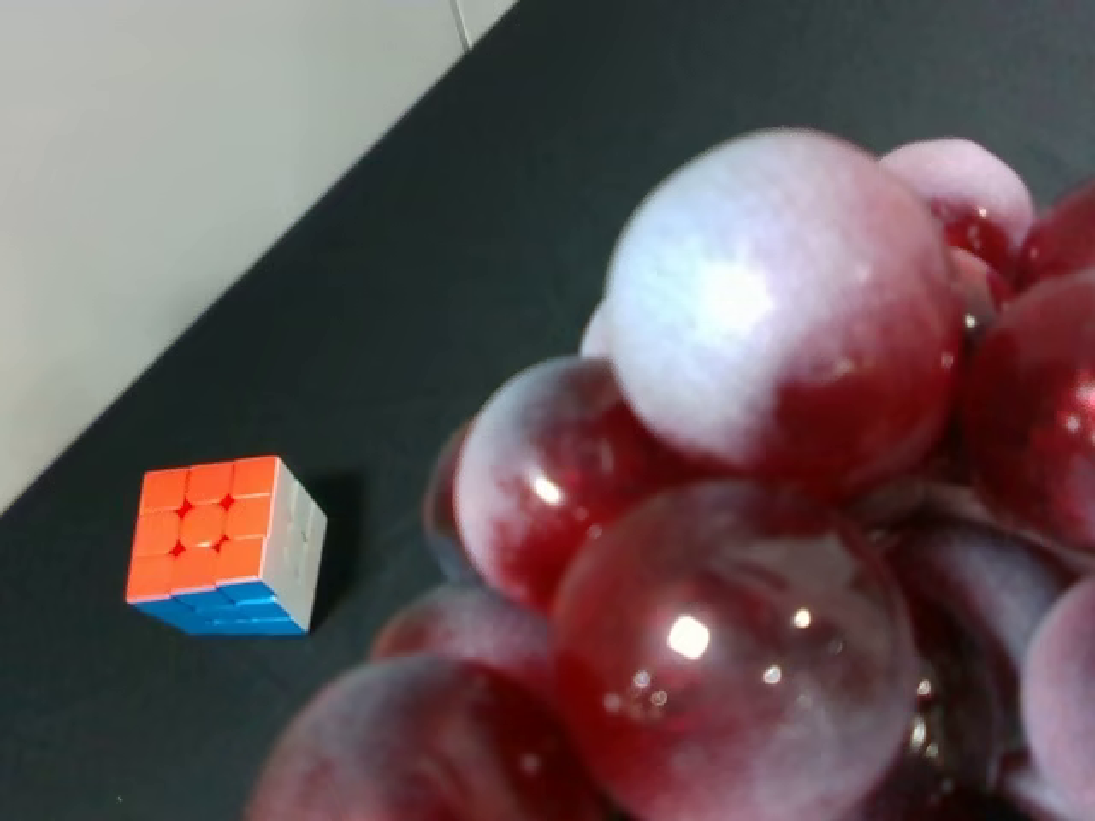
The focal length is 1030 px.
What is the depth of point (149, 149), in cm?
49.6
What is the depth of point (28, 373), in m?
0.490
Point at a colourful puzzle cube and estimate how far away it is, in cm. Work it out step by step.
Location: (230, 531)
Edge pixels: (134, 545), (322, 545)
Apparent size = 322 - 134 = 188 px
Physical size ~ 7.5 cm
Depth = focal length * physical size / apparent size = 1030 * 7.5 / 188 = 41.1 cm
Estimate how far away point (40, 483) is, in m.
0.504
